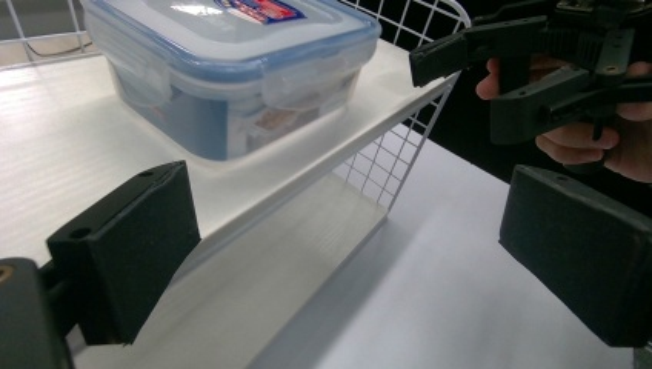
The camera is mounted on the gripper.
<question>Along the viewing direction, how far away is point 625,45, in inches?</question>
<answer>~6.2 inches.</answer>
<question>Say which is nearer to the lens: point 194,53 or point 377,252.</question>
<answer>Point 194,53.</answer>
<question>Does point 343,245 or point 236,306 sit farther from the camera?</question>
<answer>Point 343,245.</answer>
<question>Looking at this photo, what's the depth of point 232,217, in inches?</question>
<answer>~5.2 inches.</answer>
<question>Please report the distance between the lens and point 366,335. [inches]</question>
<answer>~12.4 inches.</answer>
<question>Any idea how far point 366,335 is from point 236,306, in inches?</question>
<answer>~4.9 inches.</answer>
